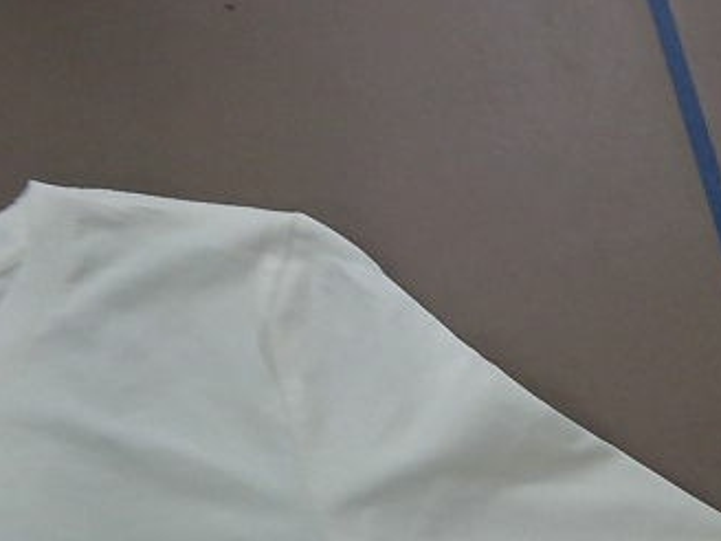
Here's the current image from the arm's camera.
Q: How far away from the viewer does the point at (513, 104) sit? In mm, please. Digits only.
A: 490
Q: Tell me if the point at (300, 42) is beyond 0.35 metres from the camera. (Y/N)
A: Y
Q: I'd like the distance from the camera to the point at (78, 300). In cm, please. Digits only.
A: 49.1
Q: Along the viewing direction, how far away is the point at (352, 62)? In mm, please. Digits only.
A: 507
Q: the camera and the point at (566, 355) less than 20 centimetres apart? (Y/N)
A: N
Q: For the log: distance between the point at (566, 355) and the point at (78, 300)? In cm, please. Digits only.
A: 23.0
